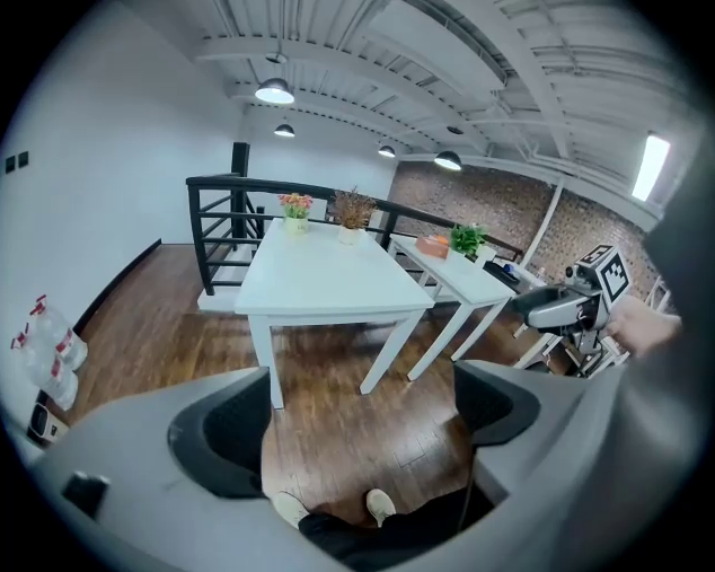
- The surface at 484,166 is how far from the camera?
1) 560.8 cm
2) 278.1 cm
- 2
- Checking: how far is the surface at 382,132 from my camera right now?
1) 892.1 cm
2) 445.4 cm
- 2
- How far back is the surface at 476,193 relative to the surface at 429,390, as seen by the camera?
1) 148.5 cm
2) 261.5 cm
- 2
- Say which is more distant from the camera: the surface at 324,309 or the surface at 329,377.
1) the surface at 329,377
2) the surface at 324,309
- 1
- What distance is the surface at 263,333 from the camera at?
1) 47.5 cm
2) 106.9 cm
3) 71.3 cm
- 1
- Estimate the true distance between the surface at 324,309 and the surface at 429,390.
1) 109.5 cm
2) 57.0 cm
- 1
